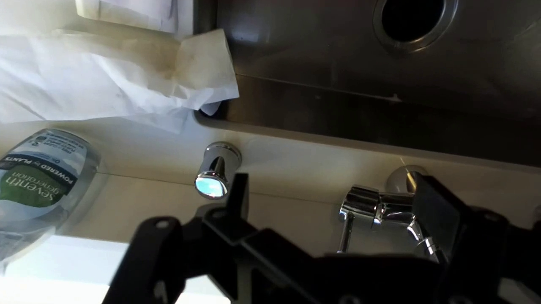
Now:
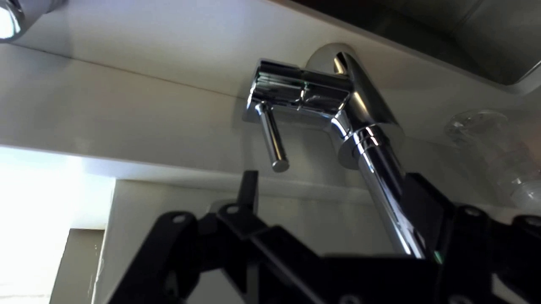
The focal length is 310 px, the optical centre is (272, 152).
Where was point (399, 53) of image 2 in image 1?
[463, 165]
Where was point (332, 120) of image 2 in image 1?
[408, 227]
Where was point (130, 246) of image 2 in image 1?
out of view
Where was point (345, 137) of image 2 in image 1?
[418, 241]
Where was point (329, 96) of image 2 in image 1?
[403, 211]
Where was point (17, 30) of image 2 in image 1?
[225, 192]
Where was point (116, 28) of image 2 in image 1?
[264, 173]
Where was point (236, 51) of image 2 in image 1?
[336, 177]
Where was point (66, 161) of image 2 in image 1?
hidden
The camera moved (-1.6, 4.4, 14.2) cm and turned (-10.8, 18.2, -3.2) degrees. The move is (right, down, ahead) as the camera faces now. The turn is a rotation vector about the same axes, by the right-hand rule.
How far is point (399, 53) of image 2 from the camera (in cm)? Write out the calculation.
In image 1: (463, 165)
Lens distortion: small
With the camera's turn undone = (463, 165) rotated by (10.8, -18.2, 3.2) degrees = (347, 115)
Disparity in y = 115 − 53 = 62 px
Pixels from centre = 115 − 152 = -37 px
Depth = (focal length × move down − pixels from centre × move ahead) ÷ disparity = (310 × 4.4 − (-37) × 14.2) ÷ 62 = (1364 − (-525.4)) ÷ 62 = 1889.4 ÷ 62 = 30.5 cm
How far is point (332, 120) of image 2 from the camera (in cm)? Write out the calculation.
In image 1: (408, 227)
Lens distortion: small
With the camera's turn undone = (408, 227) rotated by (10.8, -18.2, 3.2) degrees = (297, 167)
Disparity in y = 167 − 120 = 47 px
Pixels from centre = 167 − 152 = 15 px
Depth = (focal length × move down − pixels from centre × move ahead) ÷ disparity = (310 × 4.4 − 15 × 14.2) ÷ 47 = (1364 − 213) ÷ 47 = 1151 ÷ 47 = 24.5 cm
